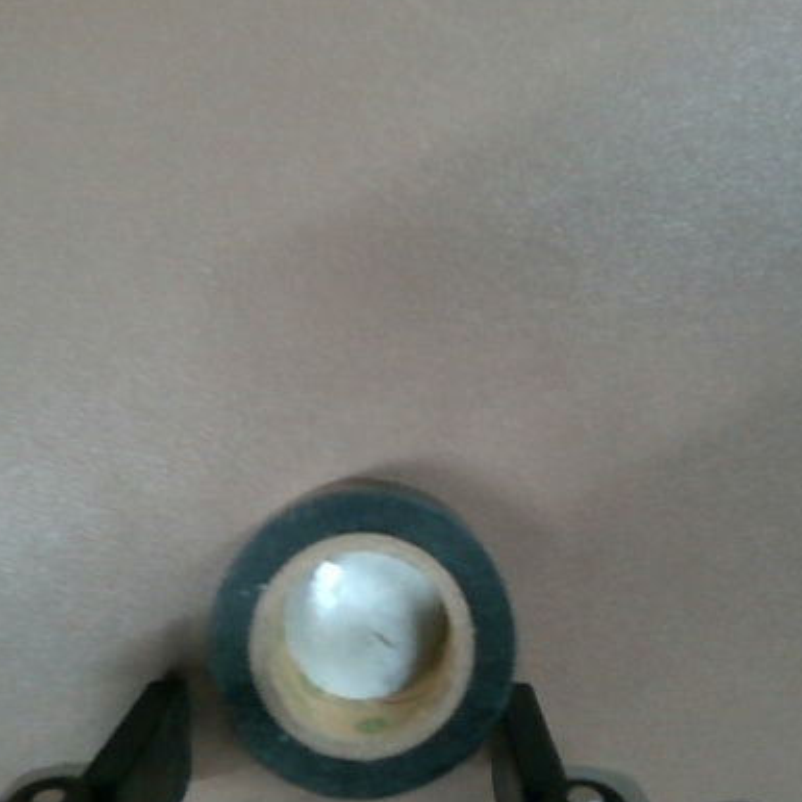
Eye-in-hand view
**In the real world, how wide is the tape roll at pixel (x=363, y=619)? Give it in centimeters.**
4.9 centimeters

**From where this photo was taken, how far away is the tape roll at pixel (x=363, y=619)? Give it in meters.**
0.146 meters

